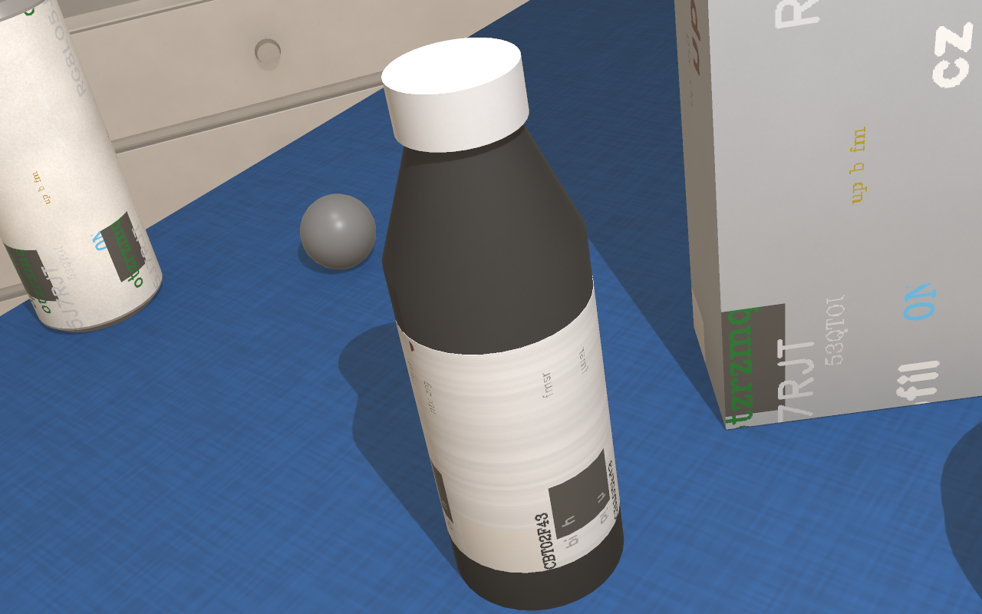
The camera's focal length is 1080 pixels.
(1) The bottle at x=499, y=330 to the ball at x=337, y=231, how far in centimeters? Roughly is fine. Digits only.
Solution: 21
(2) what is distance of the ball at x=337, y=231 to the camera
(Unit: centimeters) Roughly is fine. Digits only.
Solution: 43
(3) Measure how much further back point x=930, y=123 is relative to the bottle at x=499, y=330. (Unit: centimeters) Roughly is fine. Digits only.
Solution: 4
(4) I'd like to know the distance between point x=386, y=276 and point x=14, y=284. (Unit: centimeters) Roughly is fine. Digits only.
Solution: 111
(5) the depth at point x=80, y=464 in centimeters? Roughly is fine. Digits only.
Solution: 37
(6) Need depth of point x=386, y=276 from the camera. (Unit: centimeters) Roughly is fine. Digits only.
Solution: 25
